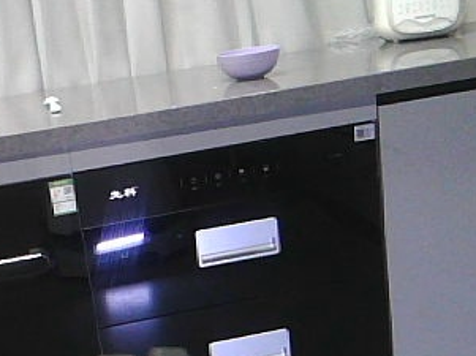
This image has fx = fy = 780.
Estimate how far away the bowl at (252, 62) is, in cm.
156.0
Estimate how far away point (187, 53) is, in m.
2.03
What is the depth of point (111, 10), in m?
1.97
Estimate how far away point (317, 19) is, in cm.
205.5
